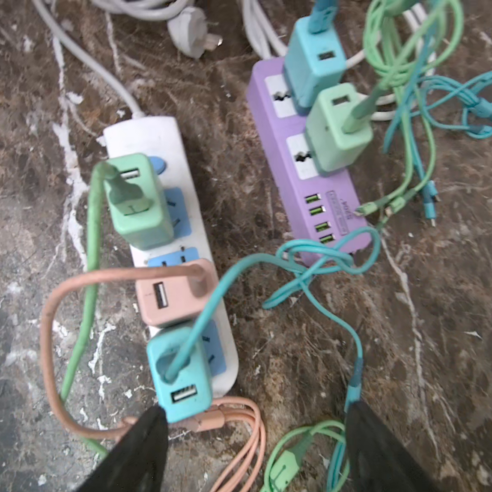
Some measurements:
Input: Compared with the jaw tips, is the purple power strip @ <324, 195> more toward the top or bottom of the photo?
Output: Top.
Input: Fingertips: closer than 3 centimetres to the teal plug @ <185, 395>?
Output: No.
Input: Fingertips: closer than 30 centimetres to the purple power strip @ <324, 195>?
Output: Yes.
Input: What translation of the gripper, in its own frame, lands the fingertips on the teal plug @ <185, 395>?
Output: 3.5 centimetres left, 3.5 centimetres down, 3.7 centimetres forward.
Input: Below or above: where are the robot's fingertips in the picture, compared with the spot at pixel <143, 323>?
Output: Below.
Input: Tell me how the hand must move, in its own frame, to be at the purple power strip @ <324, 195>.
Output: 5.4 centimetres right, 2.6 centimetres up, 15.5 centimetres forward.
